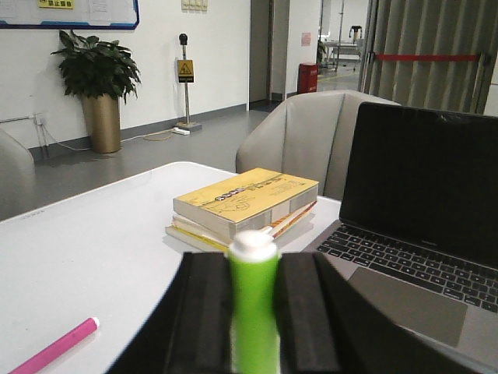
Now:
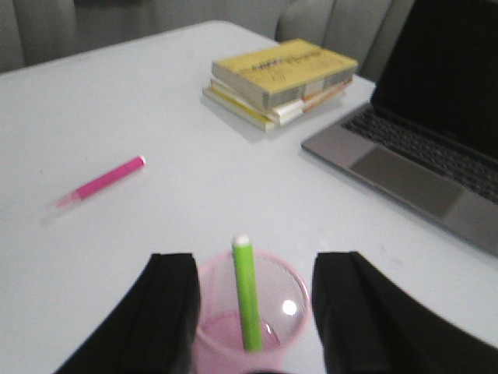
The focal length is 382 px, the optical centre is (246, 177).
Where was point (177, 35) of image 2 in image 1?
[137, 177]
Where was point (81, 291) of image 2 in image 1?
out of view
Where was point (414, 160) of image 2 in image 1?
[402, 277]
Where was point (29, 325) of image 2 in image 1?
out of view
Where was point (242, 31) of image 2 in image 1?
[202, 167]
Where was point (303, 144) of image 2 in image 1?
hidden
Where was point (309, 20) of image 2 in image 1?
[265, 150]
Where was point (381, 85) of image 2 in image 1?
[346, 201]
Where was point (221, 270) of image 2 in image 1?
out of view
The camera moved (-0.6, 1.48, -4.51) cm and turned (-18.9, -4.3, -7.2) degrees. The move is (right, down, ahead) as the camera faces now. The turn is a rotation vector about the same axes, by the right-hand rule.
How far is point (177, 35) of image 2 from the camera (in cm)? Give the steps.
In image 1: (137, 177)
Lens distortion: small
Corrected for the turn = (137, 177) rotated by (18.9, 4.3, 7.2) degrees = (171, 35)
Parallax in x = 171 - 177 = -6 px, too small to triangulate
Depth ≈ 87.8 cm
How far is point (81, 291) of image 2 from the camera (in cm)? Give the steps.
In image 1: out of view, so can't triangulate
Depth ≈ 37.5 cm
